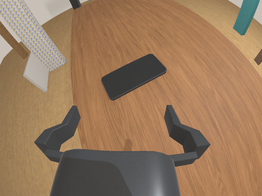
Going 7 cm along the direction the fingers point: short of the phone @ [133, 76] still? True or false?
true
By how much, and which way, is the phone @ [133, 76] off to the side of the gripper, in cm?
Maybe 1.6 cm right.
